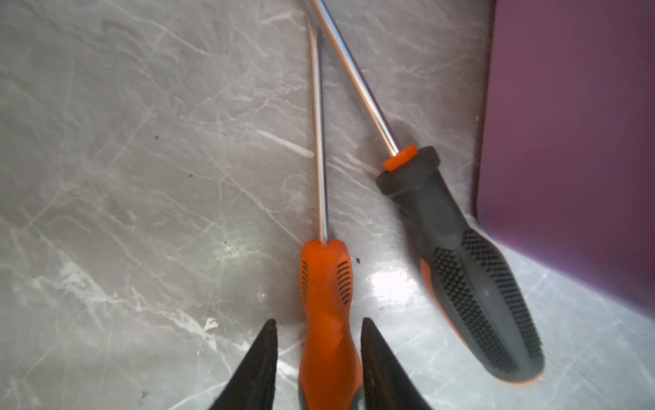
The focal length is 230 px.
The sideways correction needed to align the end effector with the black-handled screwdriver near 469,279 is 0.055 m right.
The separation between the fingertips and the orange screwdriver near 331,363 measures 0.011 m.
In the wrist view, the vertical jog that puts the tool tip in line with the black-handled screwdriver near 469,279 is 0.027 m up.
